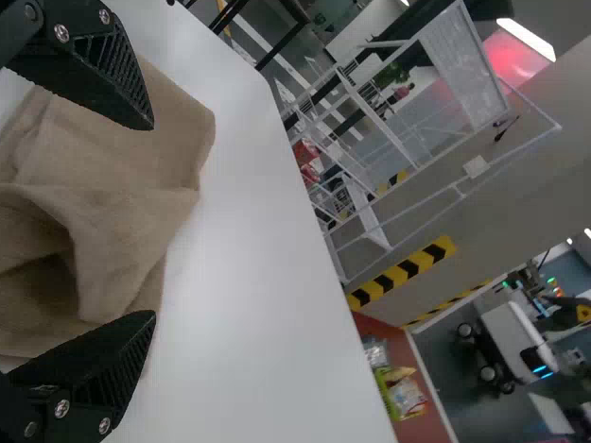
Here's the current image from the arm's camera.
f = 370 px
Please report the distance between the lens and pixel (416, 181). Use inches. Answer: 98.9 inches
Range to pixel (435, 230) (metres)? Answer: 2.302 metres
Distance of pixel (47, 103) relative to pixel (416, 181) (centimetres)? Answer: 239.4 centimetres
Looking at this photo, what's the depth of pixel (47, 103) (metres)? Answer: 0.376 metres
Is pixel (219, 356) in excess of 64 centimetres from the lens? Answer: no
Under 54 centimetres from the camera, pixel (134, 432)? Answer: yes
